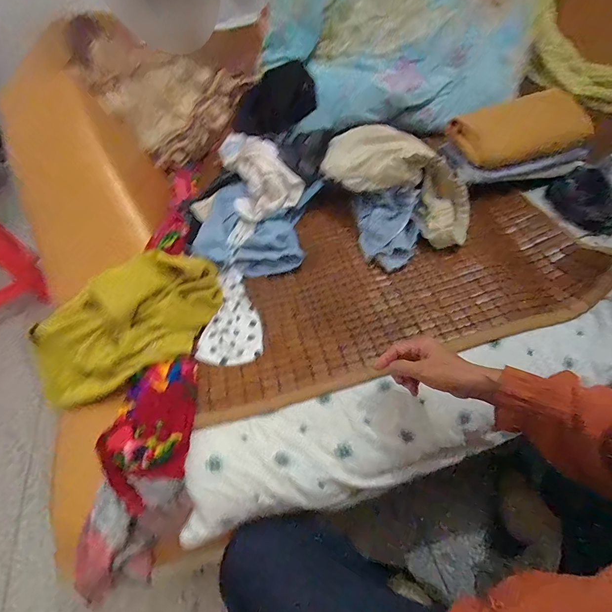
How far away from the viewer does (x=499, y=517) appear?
2.490 ft

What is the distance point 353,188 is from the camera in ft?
2.40

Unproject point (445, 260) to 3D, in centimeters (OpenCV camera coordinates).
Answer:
(26.7, -8.8, 68.2)

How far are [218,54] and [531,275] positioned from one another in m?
1.28

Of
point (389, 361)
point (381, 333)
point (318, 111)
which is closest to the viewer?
point (389, 361)

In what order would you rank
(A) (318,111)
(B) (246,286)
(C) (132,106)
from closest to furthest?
1. (B) (246,286)
2. (C) (132,106)
3. (A) (318,111)

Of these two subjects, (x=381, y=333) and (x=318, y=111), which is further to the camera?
(x=318, y=111)

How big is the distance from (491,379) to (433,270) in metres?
0.30

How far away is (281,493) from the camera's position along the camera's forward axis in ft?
1.64

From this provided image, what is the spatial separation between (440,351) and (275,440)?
0.27 metres

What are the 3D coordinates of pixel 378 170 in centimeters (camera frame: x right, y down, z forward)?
(13.9, -25.9, 68.5)

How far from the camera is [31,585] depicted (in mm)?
795

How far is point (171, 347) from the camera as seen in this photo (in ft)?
1.99

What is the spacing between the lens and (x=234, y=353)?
0.62m

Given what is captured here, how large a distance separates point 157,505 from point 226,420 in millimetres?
136

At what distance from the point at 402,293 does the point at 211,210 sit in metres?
0.46

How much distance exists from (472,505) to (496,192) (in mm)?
691

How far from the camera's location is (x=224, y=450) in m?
0.52

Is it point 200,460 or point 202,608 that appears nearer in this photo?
point 200,460

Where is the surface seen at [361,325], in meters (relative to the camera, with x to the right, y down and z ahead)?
(0.098, 0.035, 0.627)

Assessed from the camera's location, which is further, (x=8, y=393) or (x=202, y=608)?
(x=8, y=393)

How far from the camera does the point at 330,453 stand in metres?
0.52

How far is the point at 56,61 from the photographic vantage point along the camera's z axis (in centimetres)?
79.4
